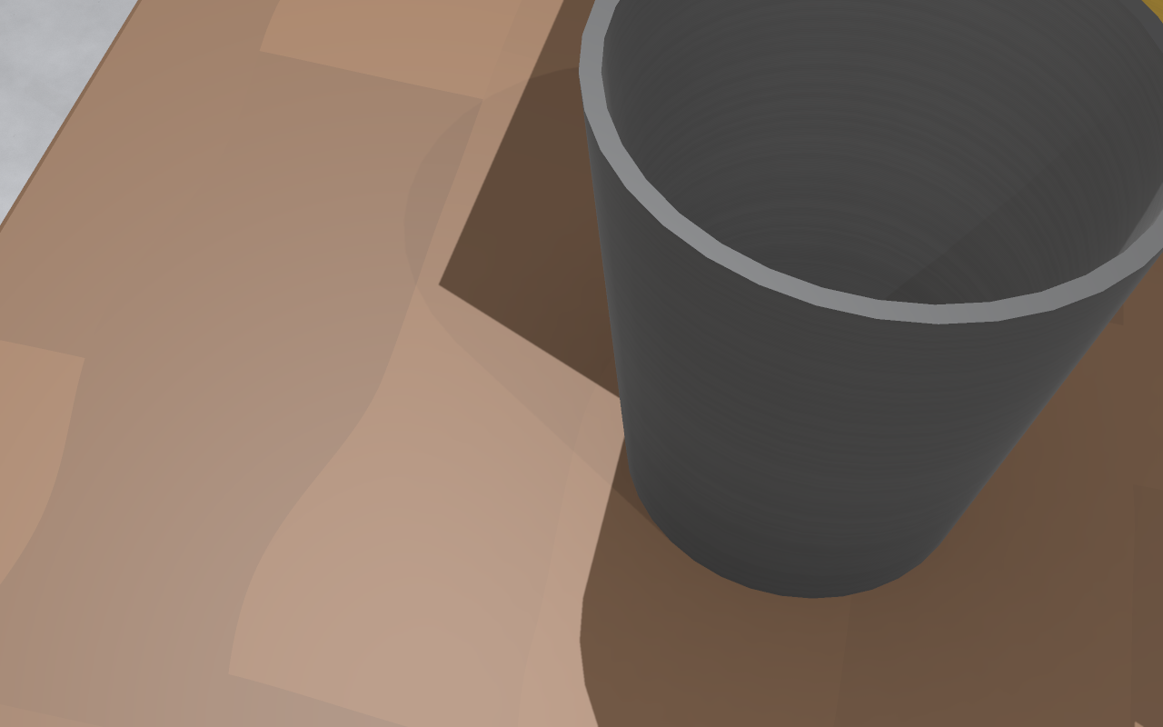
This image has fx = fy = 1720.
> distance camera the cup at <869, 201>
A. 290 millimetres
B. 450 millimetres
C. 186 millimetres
A
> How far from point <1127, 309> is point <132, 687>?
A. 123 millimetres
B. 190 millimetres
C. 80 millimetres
B
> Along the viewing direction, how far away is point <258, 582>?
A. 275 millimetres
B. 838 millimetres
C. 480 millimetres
A
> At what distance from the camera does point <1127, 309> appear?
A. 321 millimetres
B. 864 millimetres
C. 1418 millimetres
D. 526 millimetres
A
